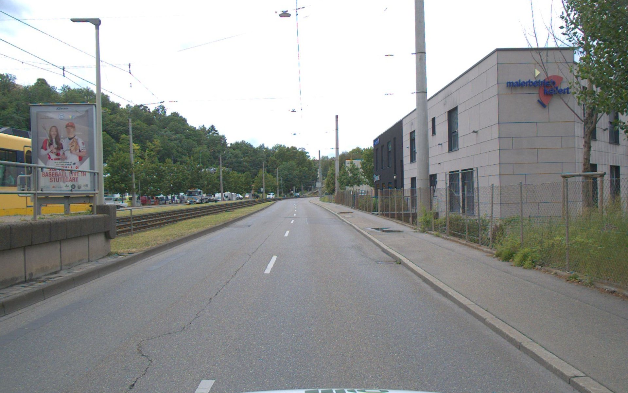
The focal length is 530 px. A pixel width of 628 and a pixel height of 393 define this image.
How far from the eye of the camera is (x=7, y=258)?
774 centimetres

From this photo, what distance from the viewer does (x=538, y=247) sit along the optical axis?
10480 mm

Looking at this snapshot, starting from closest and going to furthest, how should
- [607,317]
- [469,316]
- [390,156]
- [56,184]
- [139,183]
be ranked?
[607,317] < [469,316] < [56,184] < [390,156] < [139,183]

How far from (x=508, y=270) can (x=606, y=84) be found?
408 cm

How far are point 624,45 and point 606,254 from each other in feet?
10.5

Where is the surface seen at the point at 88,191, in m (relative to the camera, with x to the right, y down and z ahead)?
(-5.19, -0.04, 11.86)

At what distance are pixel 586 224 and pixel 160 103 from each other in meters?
19.8

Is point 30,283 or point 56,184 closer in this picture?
point 30,283

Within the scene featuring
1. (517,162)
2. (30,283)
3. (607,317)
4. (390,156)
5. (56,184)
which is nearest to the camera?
(607,317)

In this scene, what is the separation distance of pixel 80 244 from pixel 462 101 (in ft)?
75.2

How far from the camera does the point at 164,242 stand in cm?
1476

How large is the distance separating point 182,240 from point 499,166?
14.6 meters

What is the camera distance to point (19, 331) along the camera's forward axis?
6.07 metres

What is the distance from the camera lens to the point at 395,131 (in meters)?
48.2

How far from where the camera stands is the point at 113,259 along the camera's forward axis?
11181 mm

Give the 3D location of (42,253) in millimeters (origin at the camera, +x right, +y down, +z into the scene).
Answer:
(-4611, 956, 8811)

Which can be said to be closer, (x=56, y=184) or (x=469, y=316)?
(x=469, y=316)

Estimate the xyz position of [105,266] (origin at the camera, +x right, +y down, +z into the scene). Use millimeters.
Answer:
(-4061, 1329, 10038)

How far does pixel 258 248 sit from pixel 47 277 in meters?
6.92

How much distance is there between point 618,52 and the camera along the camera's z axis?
7.47 meters

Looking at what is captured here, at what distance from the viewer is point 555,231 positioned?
10.4 metres

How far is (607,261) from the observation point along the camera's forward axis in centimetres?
846

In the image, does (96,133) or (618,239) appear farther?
(96,133)
